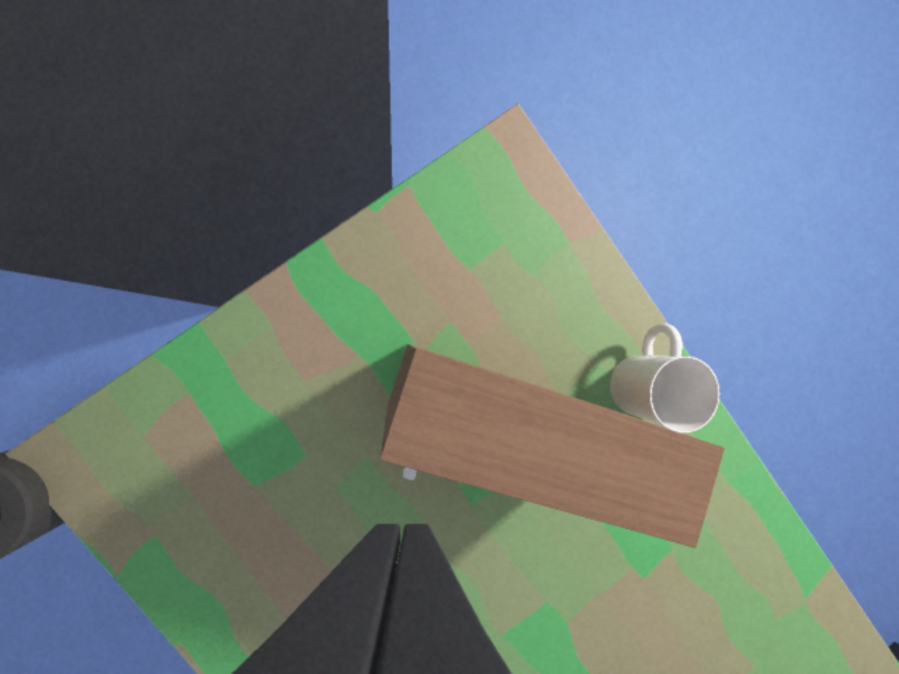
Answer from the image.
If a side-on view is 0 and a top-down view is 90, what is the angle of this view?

82°

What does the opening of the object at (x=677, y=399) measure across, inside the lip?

70 mm

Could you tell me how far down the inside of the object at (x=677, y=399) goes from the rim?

70 mm

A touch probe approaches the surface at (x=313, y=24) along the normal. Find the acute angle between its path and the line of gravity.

90°

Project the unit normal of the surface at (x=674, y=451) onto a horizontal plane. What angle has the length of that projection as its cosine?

90°

